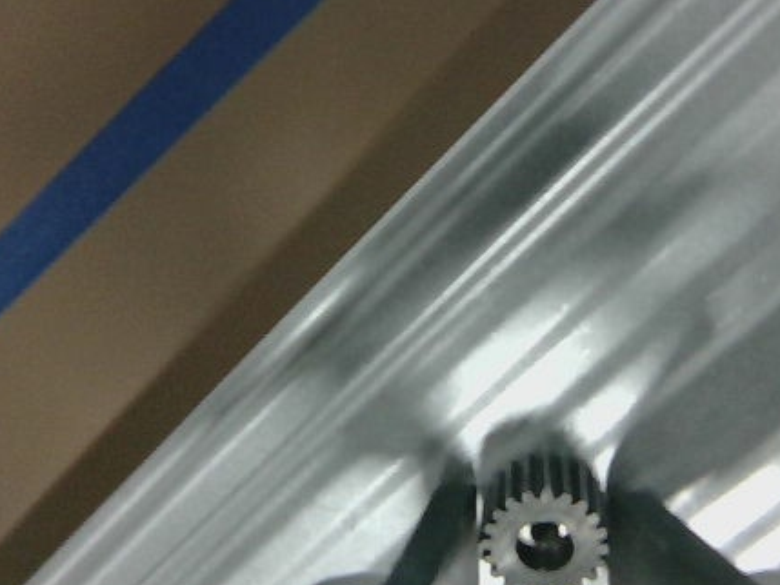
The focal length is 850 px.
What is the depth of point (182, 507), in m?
0.156
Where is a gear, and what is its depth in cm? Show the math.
Pixel: (542, 535)
Opposite edges: (482, 525), (602, 525)
Size in the image = 602 − 482 = 120 px
Real size ≈ 2.0 cm
Depth = focal length × real size / size in the image = 850 × 2.0 / 120 = 14.2 cm
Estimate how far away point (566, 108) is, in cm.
13.2
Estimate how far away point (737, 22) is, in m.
0.129
